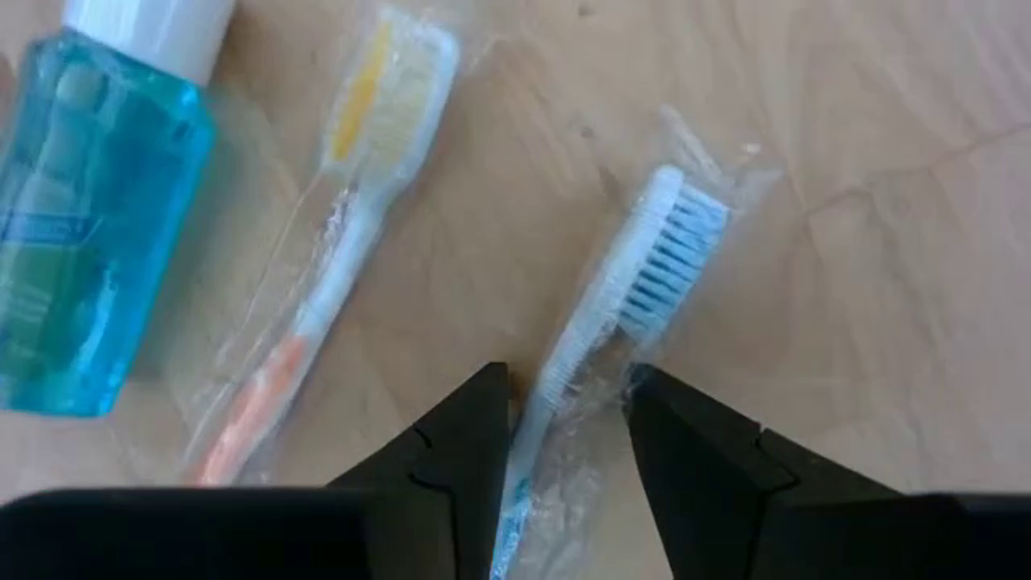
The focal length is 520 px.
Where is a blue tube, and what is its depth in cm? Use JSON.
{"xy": [81, 227], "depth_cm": 9.4}
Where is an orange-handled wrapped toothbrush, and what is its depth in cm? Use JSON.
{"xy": [324, 274], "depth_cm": 10.6}
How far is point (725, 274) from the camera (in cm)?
10.7
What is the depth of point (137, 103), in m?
0.09
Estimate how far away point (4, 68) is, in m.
0.10
